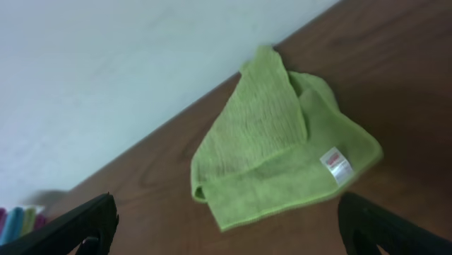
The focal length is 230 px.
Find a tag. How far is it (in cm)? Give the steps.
Location: (333, 159)
Edge pixels: (330, 171), (346, 159)
Size in the image = sqrt((346 - 330)^2 + (171 - 159)^2) = 20 px
Real size ≈ 2.0 cm
Depth = focal length * real size / size in the image = 230 * 2.0 / 20 = 23.0 cm
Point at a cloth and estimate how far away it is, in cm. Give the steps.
Location: (261, 176)
Edge pixels: (206, 202), (332, 92)
Size in the image = sqrt((332 - 206)^2 + (202 - 92)^2) = 167 px
Real size ≈ 21.1 cm
Depth = focal length * real size / size in the image = 230 * 21.1 / 167 = 29.1 cm
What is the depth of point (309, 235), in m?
0.235
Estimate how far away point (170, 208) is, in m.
0.366
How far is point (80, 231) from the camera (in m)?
0.072
